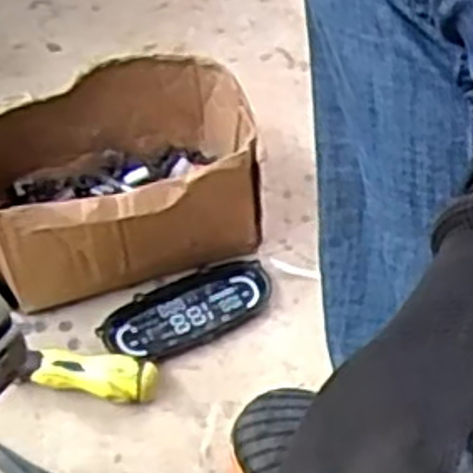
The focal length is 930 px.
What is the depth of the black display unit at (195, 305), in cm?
69.1
